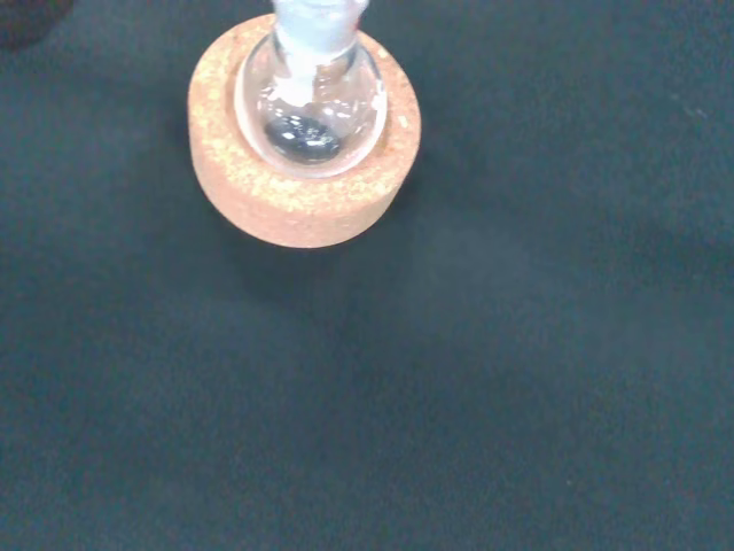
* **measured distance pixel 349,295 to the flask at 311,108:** 6.8 centimetres
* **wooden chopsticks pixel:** not in the image
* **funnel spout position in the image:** funnel spout not found
